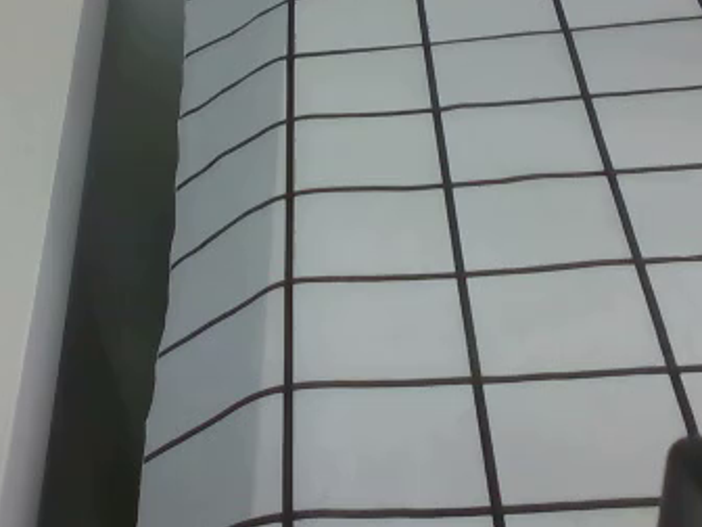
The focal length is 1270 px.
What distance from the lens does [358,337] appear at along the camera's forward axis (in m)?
0.327

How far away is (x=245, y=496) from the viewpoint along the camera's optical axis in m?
0.302

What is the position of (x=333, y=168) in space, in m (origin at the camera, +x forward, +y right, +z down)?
(0.378, -0.005, -0.028)

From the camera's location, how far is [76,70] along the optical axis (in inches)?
16.98

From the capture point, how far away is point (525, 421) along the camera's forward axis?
1.004ft

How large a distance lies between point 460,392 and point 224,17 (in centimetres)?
20.1

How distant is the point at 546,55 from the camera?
0.414 meters

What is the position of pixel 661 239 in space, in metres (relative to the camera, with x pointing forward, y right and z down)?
(0.348, 0.083, -0.007)

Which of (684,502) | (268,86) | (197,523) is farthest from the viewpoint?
(268,86)

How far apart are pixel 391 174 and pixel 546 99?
2.32 inches

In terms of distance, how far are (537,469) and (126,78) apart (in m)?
0.360

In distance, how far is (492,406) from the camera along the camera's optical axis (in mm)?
309

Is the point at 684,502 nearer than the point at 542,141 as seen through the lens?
Yes

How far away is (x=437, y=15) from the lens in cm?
43.5

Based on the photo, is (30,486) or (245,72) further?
(245,72)

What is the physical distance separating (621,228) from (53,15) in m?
0.222

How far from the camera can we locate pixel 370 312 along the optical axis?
1.096 feet

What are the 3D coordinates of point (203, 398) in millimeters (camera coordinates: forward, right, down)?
(329, -38, 35)

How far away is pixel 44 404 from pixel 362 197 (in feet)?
0.350

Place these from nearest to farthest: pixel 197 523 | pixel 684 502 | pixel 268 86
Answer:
pixel 684 502, pixel 197 523, pixel 268 86

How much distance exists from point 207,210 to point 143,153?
0.253 m

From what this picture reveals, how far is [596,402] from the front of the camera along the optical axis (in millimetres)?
309

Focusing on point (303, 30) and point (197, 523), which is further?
point (303, 30)
